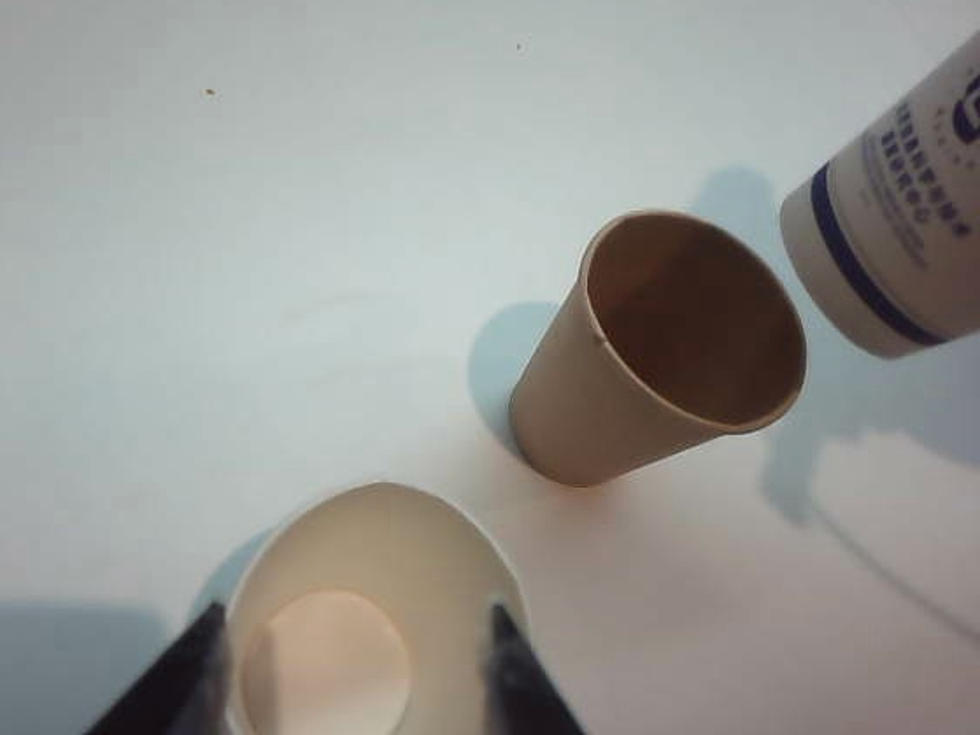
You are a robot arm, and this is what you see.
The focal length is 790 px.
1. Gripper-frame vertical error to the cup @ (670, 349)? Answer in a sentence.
Go 0.075 metres down.
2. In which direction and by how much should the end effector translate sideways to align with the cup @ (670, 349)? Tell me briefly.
About 0.096 metres right.
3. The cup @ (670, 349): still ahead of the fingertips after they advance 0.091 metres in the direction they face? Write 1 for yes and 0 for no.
1
